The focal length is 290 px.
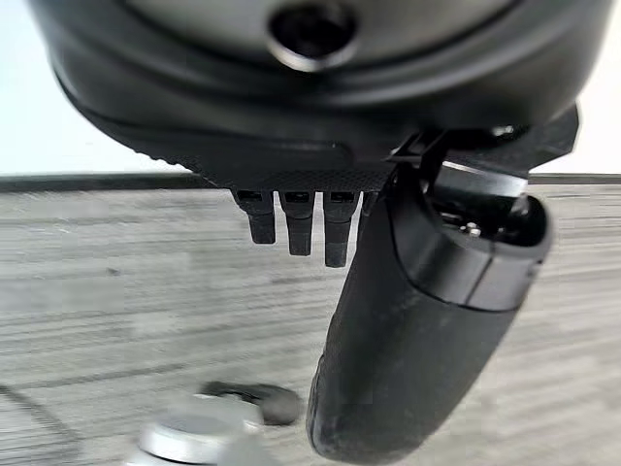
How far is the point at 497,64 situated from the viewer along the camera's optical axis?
0.138ft

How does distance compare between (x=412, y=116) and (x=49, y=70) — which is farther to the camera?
(x=49, y=70)

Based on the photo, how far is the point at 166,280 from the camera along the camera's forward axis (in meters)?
0.56

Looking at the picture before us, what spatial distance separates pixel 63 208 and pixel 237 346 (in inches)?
15.88

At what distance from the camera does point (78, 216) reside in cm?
53.7

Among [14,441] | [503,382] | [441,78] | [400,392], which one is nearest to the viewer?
[441,78]

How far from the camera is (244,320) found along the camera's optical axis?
585 millimetres

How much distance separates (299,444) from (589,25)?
27.20 inches

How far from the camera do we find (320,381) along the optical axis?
90 millimetres

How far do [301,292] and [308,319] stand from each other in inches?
2.31

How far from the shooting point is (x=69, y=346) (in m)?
0.51

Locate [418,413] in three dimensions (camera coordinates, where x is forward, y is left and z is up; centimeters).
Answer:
(7.3, -2.3, -4.2)

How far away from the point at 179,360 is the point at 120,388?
10.1 centimetres

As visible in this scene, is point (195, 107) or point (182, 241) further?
point (182, 241)

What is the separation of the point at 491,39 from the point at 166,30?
1.73 inches

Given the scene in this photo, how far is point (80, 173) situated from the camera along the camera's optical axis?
533mm

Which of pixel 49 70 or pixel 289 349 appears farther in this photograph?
pixel 289 349

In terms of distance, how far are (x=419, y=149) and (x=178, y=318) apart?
600mm

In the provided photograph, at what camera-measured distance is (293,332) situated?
1.996ft

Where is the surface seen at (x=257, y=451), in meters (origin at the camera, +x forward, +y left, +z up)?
(0.318, 0.072, -0.224)

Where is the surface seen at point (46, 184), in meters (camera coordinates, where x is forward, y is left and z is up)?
(0.527, 0.499, 0.106)

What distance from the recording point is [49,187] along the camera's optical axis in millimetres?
528

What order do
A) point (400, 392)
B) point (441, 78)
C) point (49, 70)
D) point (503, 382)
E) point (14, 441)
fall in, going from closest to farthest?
point (441, 78), point (400, 392), point (49, 70), point (14, 441), point (503, 382)
